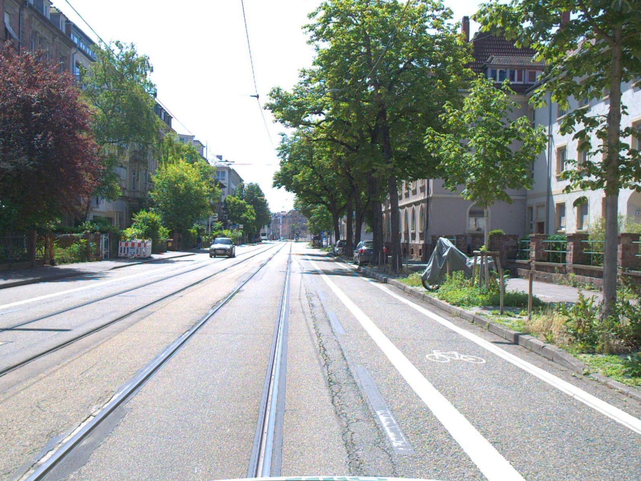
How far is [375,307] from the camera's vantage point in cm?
1528

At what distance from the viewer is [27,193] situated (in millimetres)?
26179

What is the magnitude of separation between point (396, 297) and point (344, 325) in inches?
275

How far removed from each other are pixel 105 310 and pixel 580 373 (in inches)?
368

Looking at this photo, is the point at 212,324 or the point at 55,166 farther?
the point at 55,166

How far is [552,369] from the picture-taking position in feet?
27.3

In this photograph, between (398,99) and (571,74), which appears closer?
(571,74)

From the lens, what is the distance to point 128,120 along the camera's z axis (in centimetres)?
4310

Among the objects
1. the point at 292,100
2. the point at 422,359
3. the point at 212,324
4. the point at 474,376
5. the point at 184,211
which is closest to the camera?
the point at 474,376

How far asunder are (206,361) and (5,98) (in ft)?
65.6

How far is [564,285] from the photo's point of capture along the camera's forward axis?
20185 millimetres

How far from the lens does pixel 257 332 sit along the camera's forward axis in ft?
34.8

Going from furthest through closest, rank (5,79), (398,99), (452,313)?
1. (398,99)
2. (5,79)
3. (452,313)

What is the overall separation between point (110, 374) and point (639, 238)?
50.1 ft

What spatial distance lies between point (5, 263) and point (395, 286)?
1530cm

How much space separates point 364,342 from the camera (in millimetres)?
9852

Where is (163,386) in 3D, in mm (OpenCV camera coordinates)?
(-1602, 1418, 6552)

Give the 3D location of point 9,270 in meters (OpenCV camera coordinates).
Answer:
(-12.28, 1.14, 25.22)

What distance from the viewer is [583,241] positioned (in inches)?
812

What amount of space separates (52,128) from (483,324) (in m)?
19.6

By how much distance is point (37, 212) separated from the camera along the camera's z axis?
27.4 metres

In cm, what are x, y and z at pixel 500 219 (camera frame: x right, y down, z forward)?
(1139, -127, 4141)

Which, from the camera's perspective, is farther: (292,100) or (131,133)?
(131,133)
